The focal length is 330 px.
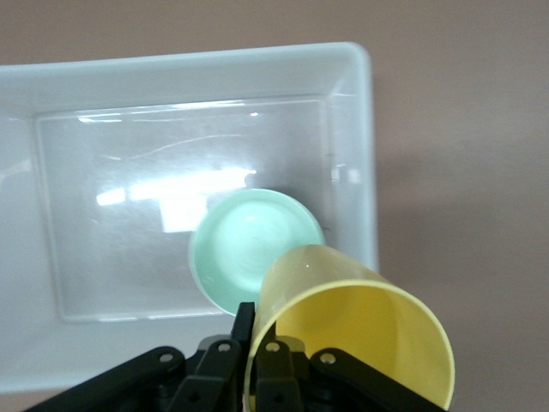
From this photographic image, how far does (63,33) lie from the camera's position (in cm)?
32.0

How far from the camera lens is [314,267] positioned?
156 millimetres

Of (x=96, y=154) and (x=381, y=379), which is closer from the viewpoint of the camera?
(x=381, y=379)

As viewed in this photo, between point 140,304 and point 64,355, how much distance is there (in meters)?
0.08

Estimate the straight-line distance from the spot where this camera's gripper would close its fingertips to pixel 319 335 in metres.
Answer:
0.05

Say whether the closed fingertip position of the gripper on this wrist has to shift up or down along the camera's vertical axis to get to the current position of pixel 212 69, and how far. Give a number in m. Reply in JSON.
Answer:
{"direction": "up", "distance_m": 0.167}

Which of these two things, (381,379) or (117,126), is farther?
(117,126)

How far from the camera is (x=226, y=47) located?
1.058 ft

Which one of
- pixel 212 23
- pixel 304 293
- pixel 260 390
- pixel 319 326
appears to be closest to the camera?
pixel 260 390

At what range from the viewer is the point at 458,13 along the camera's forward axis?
32.3 centimetres

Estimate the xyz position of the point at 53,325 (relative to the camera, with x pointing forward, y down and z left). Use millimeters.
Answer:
(330, 116, 224)

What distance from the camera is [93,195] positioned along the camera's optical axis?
331mm

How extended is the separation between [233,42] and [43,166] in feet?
0.74

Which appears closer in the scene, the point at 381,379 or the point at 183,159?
the point at 381,379

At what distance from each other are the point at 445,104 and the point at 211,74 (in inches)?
9.10

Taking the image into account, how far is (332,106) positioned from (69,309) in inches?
13.25

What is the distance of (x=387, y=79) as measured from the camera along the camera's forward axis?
0.33 meters

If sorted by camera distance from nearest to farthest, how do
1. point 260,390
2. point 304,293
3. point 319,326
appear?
point 260,390
point 304,293
point 319,326

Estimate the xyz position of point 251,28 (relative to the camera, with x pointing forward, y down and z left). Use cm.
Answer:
(32.2, -17.6, 2.5)

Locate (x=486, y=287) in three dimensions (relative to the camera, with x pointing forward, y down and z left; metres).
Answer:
(0.346, 0.082, -0.220)

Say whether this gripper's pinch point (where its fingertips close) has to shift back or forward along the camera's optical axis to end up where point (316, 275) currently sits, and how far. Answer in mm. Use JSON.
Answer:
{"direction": "back", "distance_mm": 28}

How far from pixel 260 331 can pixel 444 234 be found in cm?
28.0

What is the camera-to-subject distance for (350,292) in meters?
0.20

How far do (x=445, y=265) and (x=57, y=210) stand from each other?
0.40 metres

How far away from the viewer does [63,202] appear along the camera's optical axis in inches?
13.04

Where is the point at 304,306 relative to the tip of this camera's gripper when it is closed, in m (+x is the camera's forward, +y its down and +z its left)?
(0.043, -0.002, -0.027)

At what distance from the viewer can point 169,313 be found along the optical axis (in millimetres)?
343
